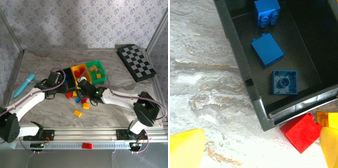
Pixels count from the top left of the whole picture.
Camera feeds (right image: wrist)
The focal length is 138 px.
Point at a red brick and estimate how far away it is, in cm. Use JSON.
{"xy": [301, 132], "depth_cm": 16.8}
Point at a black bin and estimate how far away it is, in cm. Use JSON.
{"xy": [237, 59], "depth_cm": 12.6}
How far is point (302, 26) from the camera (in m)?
0.202
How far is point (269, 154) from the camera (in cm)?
19.2
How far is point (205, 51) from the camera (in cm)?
20.4
